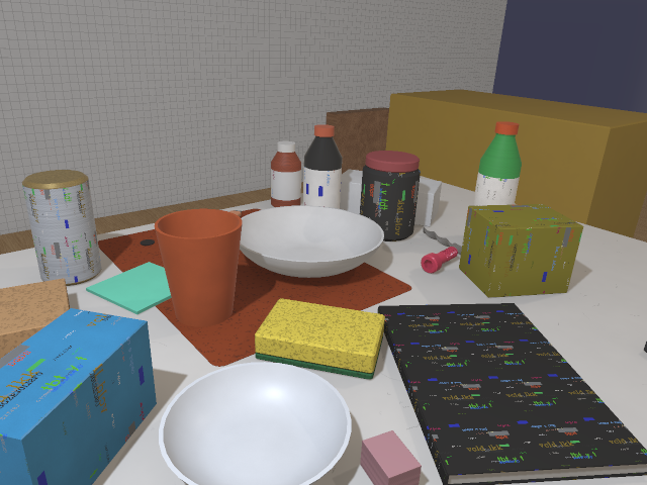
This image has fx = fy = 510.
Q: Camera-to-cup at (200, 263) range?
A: 47.5 cm
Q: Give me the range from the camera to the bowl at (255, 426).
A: 38.2 cm
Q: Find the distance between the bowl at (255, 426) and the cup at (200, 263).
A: 16.5 cm
